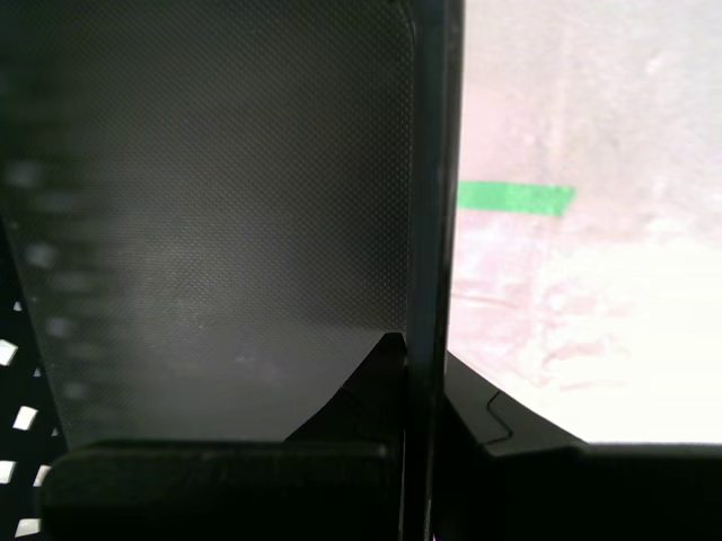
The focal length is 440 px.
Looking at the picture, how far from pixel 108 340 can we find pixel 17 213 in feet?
0.188

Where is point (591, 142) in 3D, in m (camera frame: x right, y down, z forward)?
(0.143, -0.084, 0.277)

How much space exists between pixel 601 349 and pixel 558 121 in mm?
154

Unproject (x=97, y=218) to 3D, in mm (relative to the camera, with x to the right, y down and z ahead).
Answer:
(-96, -20, 153)

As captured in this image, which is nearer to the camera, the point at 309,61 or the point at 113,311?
the point at 309,61

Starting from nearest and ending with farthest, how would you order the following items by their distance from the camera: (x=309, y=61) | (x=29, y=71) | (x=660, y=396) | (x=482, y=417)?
(x=482, y=417), (x=309, y=61), (x=29, y=71), (x=660, y=396)

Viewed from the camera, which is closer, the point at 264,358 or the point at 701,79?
the point at 264,358

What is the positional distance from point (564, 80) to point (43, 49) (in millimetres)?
273

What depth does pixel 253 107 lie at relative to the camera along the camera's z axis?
131 mm

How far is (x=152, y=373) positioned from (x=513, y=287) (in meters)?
0.229

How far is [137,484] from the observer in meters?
0.034

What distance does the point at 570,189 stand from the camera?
0.284 meters

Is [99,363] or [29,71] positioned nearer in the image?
[29,71]

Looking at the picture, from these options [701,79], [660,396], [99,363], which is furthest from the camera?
[660,396]

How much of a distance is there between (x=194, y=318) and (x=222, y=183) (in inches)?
1.97

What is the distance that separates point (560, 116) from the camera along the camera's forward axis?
0.919 feet

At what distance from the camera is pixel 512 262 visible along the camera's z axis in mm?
299

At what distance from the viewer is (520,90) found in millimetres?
284

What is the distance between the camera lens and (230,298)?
0.149 metres

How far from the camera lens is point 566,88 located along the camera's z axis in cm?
27.7

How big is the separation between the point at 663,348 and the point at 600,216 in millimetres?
96

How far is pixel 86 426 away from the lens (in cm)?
17.8

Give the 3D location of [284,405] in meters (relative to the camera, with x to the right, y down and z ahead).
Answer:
(-0.030, 0.047, 0.155)
